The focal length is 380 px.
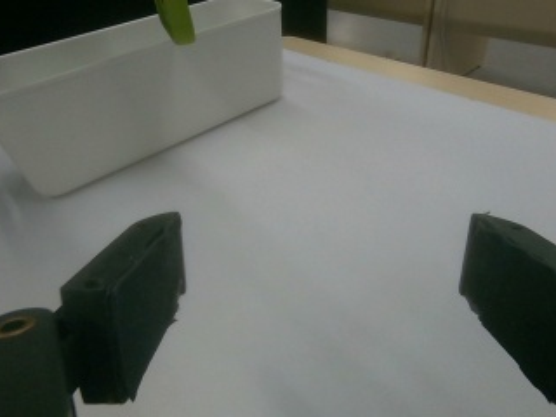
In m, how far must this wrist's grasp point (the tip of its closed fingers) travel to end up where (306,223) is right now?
0.155

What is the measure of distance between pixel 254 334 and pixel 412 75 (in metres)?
0.413

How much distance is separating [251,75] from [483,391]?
320 millimetres

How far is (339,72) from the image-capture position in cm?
46.7

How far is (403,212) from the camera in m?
0.265

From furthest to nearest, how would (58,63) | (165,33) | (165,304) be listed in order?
1. (165,33)
2. (58,63)
3. (165,304)

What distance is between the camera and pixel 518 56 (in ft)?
6.737

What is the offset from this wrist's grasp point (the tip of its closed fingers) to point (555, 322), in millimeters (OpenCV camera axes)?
(40, 13, -43)

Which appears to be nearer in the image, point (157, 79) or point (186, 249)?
point (186, 249)

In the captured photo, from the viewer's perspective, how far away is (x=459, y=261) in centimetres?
22.7

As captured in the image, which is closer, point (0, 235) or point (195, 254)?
point (195, 254)

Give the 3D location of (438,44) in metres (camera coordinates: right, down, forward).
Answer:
(0.713, -0.728, 1.645)

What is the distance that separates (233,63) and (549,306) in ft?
1.105

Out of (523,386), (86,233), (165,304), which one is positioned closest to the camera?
(165,304)

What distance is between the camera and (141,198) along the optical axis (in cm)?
30.9

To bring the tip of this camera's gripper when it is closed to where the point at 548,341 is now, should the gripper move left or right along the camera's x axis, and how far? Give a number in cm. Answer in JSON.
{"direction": "right", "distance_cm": 4.0}

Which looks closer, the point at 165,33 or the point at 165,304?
the point at 165,304

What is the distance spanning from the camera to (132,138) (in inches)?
13.05

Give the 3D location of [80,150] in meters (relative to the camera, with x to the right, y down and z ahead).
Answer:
(-0.160, -0.047, 0.309)

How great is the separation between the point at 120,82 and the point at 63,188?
0.330 ft

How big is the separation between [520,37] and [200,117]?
4.994ft

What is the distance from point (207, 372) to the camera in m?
0.192

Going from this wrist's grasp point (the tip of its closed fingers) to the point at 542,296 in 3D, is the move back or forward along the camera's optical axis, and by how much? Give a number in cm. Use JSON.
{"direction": "back", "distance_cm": 4.1}

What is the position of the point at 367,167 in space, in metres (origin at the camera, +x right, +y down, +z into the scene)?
(0.074, -0.034, 0.310)

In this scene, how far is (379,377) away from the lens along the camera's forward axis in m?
0.180

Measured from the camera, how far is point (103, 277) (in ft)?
0.224

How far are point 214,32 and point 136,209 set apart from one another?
166 millimetres
